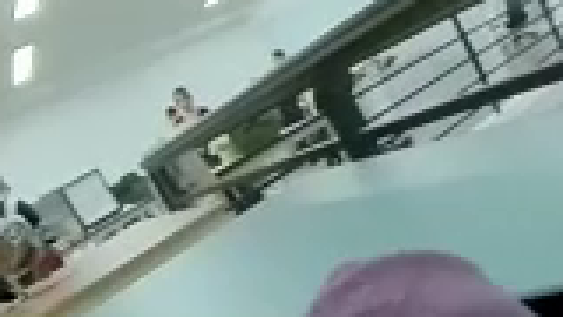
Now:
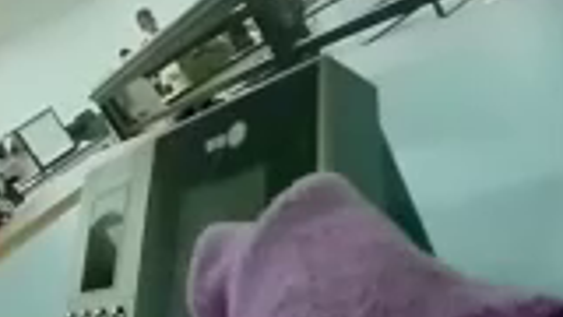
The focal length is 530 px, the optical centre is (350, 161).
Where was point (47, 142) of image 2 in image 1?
[92, 202]
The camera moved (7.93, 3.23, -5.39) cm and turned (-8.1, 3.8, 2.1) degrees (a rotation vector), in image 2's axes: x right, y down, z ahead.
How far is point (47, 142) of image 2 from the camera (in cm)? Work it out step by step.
Match in image 1: (92, 202)
Lens distortion: too large to triangulate
Estimated depth ≈ 453.7 cm
